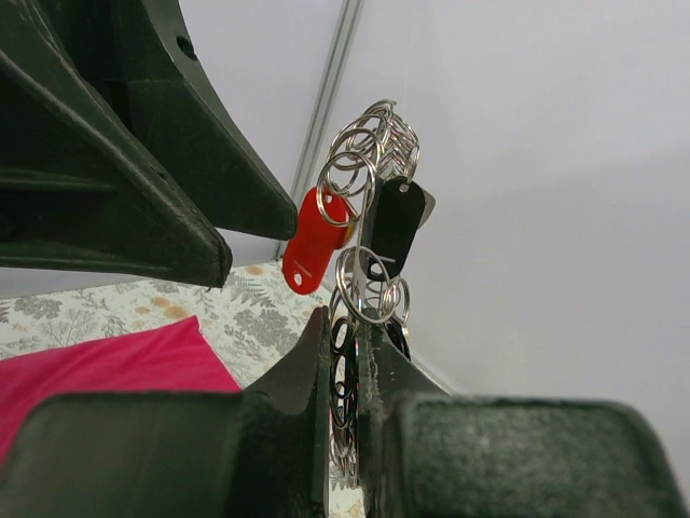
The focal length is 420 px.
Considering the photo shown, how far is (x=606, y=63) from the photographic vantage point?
1.895 ft

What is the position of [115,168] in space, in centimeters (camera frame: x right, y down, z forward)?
(-5.9, -2.4, 10.6)

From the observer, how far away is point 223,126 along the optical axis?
0.143 meters

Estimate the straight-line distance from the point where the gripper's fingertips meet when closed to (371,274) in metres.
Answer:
0.032

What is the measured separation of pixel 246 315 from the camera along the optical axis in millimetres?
780

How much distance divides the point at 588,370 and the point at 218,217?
66.5 cm

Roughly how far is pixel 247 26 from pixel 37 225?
74.4 centimetres

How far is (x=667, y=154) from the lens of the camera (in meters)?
0.546

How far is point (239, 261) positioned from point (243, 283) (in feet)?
0.463

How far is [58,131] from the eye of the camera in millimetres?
105

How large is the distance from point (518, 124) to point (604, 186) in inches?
6.38

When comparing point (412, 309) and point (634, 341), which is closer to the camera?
point (634, 341)

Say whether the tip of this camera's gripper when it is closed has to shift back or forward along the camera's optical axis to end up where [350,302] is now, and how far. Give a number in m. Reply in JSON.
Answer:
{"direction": "back", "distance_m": 0.035}

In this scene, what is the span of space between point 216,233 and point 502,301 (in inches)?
26.78

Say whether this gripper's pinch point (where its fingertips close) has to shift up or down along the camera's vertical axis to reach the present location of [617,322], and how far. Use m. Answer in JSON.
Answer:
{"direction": "down", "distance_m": 0.066}

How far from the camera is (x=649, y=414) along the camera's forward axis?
59.4cm

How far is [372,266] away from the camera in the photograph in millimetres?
126

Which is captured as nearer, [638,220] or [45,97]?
[45,97]

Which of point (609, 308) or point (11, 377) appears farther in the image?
point (609, 308)

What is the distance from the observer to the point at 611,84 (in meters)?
0.577

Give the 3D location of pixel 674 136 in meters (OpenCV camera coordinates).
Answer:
(0.421, -0.165, 0.539)

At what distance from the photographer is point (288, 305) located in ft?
2.804

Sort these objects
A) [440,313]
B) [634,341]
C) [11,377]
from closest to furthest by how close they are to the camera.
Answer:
[11,377] < [634,341] < [440,313]

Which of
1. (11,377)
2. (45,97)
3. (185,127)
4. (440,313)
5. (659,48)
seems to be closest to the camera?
(45,97)

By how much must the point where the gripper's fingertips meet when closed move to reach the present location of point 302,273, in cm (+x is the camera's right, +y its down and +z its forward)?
(-1.7, -1.5, 1.5)

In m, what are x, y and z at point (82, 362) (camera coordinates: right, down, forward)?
(-0.354, 0.130, 0.555)

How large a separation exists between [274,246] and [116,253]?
96.0 cm
